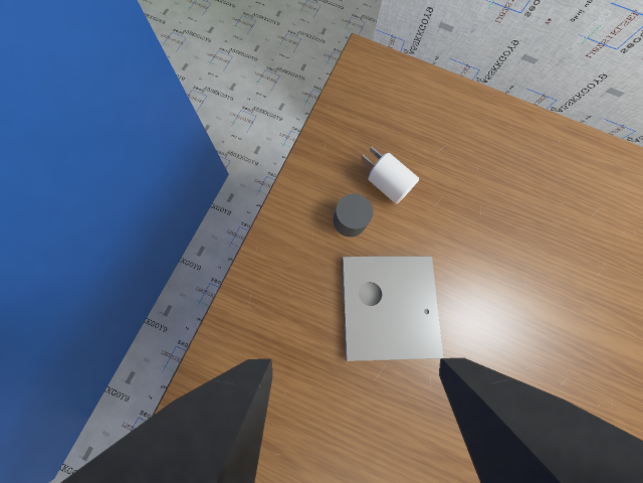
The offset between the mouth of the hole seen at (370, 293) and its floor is 0.8 centimeters.
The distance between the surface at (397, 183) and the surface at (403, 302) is 10.9 centimeters.
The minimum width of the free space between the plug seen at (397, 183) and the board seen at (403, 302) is 5.3 centimeters.
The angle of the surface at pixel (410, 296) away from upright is 90°.
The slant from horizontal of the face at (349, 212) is 0°.
